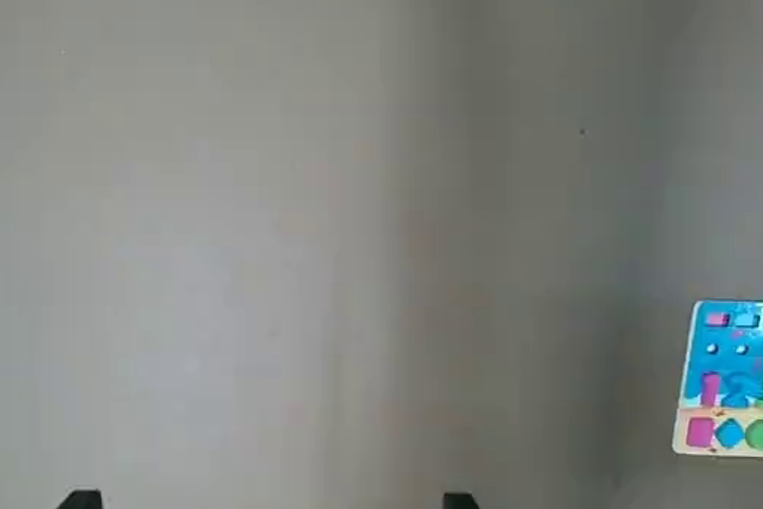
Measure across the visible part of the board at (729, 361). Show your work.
Physical size: about 17.7 cm
Edges: (726, 456), (731, 302)
Size in pixels = sqrt((731 - 726)^2 + (456 - 302)^2) = 154 px
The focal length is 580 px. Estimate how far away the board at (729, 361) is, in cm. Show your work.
Distance = focal length * physical size / size in pixels = 580 * 17.7 / 154 = 66.7 cm
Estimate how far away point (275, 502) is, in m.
0.677
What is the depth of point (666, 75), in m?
0.580
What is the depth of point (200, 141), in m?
0.602
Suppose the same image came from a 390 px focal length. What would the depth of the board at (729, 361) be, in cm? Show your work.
Distance = focal length * physical size / size in pixels = 390 * 17.7 / 154 = 44.8 cm
